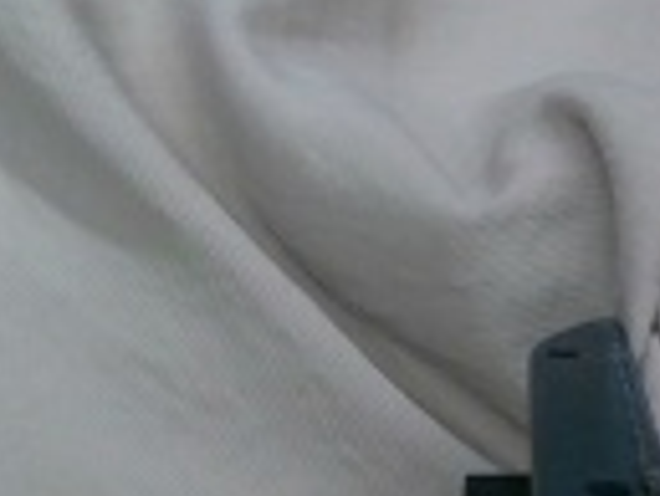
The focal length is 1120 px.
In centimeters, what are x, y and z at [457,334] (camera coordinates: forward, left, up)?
(10.8, -1.3, -0.8)

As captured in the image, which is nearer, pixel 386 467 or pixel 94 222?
pixel 386 467

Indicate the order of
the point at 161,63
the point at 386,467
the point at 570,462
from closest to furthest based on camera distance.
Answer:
the point at 570,462
the point at 386,467
the point at 161,63

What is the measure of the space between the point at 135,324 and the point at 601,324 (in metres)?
0.055

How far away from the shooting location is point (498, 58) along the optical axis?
13.7 cm

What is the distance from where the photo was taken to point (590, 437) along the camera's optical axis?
7.9cm

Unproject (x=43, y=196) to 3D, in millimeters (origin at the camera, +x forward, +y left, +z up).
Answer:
(142, 33, 5)

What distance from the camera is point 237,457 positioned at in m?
0.117

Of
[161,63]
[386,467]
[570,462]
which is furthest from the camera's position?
[161,63]

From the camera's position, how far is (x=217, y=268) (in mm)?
125

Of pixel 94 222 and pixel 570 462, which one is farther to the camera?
pixel 94 222

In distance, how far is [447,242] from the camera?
106mm

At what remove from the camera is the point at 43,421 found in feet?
0.412

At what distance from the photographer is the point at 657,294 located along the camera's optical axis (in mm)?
98

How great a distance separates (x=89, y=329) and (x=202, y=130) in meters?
0.025

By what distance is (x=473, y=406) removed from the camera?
11.1cm

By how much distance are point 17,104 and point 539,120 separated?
66 millimetres

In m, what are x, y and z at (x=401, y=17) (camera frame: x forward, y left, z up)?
(0.144, -0.010, 0.029)

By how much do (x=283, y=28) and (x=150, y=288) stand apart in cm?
3.3

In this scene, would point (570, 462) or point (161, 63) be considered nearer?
point (570, 462)

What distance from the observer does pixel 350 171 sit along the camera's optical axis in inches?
4.40

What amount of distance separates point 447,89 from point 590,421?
0.196 feet

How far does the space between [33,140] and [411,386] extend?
58 millimetres
